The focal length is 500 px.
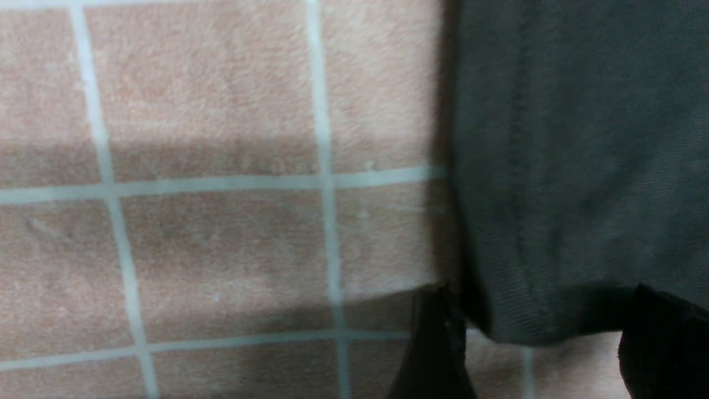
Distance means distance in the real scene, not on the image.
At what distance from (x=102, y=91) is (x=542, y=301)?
0.374 ft

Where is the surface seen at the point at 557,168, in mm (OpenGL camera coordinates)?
(49, 9, -122)

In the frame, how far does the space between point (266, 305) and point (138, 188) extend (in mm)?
42

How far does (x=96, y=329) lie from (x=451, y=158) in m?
0.098

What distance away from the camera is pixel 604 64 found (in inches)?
4.62

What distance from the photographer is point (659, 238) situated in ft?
0.421

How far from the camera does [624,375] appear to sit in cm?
11.9

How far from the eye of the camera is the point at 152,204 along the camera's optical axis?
0.119 m

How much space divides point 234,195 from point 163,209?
17mm

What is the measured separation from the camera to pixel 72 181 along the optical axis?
0.116 metres

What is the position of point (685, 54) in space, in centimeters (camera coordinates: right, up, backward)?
(7.8, 3.6, -11.8)

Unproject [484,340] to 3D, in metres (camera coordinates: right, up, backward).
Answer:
(0.034, -0.036, -0.134)

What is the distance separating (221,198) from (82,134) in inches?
1.32

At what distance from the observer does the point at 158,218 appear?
0.120 m

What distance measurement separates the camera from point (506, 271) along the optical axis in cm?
12.0

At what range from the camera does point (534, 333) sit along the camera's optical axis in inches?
4.80

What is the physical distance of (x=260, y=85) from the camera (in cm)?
11.4

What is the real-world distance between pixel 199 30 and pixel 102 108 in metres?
0.028
